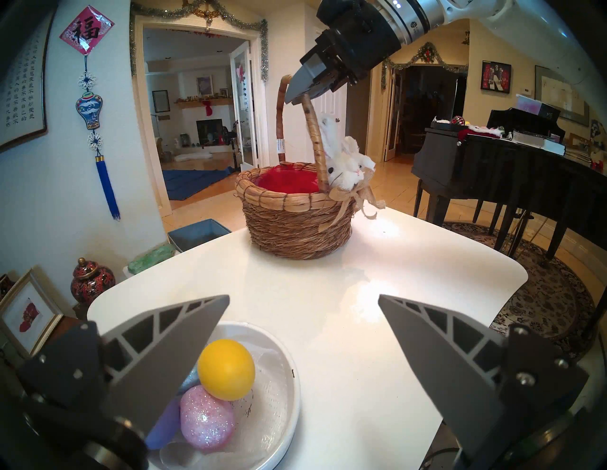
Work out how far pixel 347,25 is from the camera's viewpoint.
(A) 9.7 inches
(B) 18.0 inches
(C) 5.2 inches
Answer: (A)
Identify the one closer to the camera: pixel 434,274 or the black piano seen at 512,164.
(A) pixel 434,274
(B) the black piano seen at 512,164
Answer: (A)
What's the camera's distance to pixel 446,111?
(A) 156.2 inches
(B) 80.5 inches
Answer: (A)
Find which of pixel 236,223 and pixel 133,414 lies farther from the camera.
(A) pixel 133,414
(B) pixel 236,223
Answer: (B)
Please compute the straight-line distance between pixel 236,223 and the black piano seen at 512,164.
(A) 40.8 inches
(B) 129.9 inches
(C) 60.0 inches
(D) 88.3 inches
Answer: (D)
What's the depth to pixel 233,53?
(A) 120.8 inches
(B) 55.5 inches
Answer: (A)
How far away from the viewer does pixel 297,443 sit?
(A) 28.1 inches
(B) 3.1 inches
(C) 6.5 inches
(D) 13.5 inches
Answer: (C)
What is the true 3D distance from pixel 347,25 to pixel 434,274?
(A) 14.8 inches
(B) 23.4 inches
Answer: (A)
